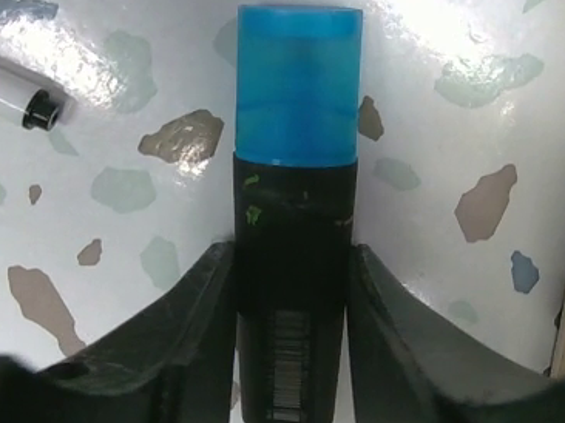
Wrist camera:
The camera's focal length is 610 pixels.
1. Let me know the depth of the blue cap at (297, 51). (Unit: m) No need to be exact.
Roughly 0.12 m.
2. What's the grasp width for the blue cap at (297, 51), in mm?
Approximately 24 mm.
